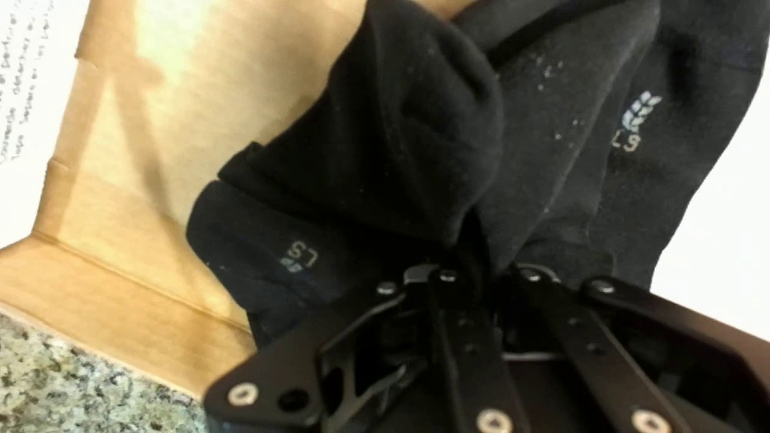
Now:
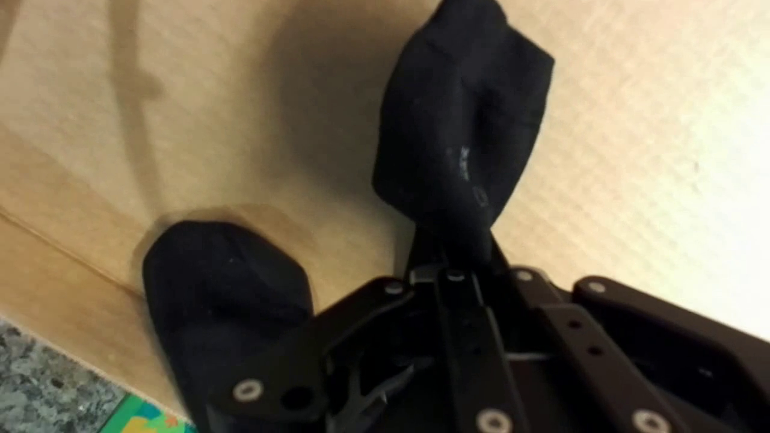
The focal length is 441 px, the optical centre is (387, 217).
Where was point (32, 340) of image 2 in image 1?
[129, 386]
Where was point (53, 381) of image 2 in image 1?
[151, 425]
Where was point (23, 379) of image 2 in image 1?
[122, 426]
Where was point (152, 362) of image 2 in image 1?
hidden
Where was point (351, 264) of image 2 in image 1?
hidden
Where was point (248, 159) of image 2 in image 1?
hidden
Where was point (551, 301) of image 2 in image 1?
on the gripper
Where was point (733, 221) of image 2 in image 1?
out of view
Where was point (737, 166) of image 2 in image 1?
out of view
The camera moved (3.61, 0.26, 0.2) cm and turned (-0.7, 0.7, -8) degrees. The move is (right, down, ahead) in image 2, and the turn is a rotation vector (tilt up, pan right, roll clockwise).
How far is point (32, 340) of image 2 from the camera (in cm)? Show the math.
Same point in image 1: (129, 386)
Lens distortion: small
Without the rotation = (129, 386) rotated by (0.7, -0.7, 8) degrees = (102, 343)
Parallax in x = 102 - 32 = 70 px
Pixels from centre = 102 - 387 = -285 px
Depth = (focal length * move right - pixels from centre * move ahead) / parallax = (441 * 3.61 - (-285) * 0.2) / 70 = (1592.01 - (-57)) / 70 = 1649.01 / 70 = 23.6 cm
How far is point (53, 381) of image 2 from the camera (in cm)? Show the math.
Same point in image 1: (151, 425)
Lens distortion: small
Without the rotation = (151, 425) rotated by (0.7, -0.7, 8) degrees = (119, 385)
Parallax in x = 119 - 53 = 66 px
Pixels from centre = 119 - 387 = -268 px
Depth = (focal length * move right - pixels from centre * move ahead) / parallax = (441 * 3.61 - (-268) * 0.2) / 66 = (1592.01 - (-53.6)) / 66 = 1645.61 / 66 = 24.9 cm
